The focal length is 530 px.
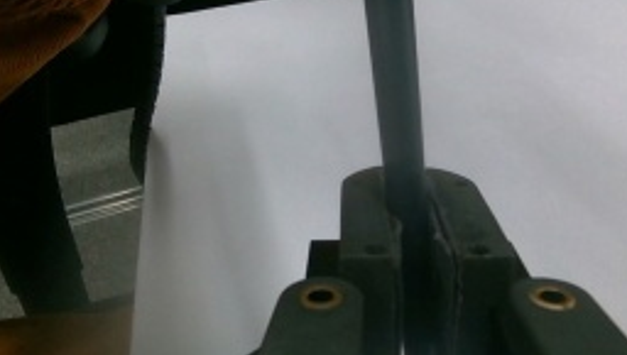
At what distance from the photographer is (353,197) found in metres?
0.097

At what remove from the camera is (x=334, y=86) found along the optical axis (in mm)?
357

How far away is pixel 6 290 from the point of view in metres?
1.231

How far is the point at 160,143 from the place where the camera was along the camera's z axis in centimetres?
33.8

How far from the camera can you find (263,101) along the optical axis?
35.6 cm

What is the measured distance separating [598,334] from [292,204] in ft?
0.713

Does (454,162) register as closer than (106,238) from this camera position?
Yes

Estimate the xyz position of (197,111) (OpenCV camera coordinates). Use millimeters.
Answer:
(-76, -44, 361)

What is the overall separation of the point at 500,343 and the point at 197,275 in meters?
0.193

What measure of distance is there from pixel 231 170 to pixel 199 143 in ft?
0.130

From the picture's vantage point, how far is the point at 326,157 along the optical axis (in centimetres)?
29.7

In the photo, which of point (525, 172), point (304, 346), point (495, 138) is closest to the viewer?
point (304, 346)

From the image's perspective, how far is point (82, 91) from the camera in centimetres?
133.4

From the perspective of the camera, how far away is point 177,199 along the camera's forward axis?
0.291 metres

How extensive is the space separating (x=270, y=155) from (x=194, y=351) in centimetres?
12.6

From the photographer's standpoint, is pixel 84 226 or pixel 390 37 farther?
pixel 84 226

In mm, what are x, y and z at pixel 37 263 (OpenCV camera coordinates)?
(-238, 75, 480)

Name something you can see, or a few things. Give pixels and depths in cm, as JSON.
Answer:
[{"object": "black handle", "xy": [393, 72], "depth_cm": 8.6}]
